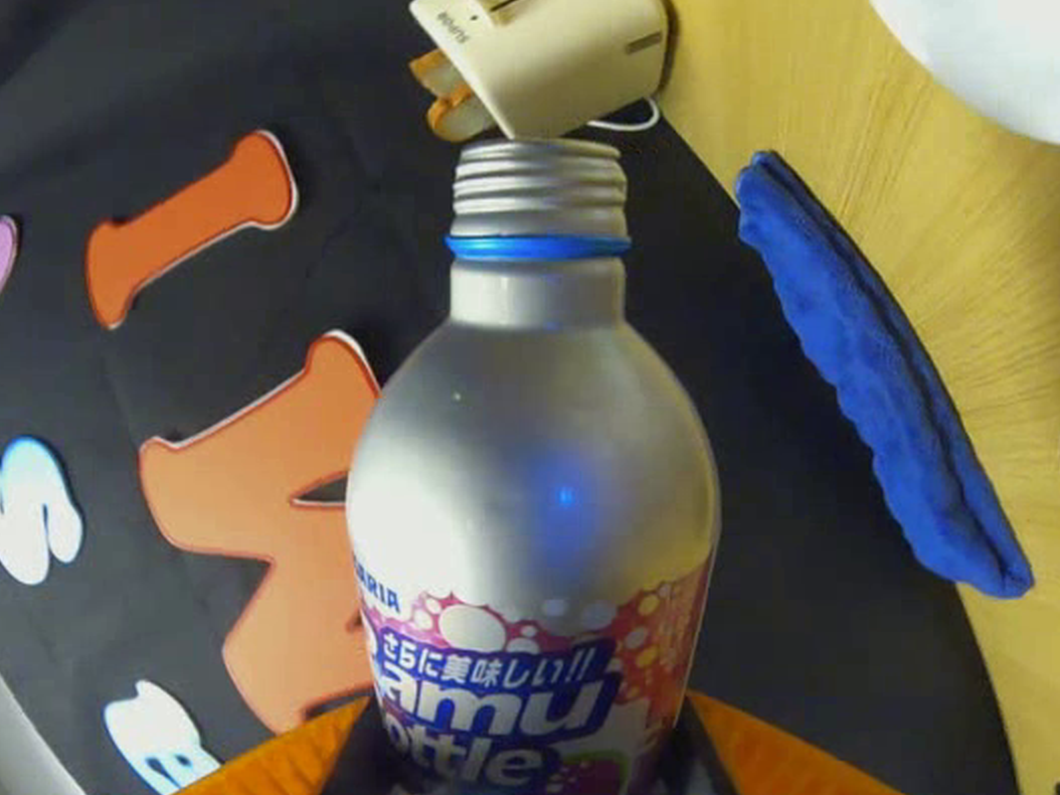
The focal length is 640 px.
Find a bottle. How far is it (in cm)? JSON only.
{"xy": [527, 486], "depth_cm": 7.9}
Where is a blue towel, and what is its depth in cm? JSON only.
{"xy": [859, 339], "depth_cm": 35.3}
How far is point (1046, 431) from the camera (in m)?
0.227
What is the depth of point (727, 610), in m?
0.497
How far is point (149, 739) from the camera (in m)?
0.630
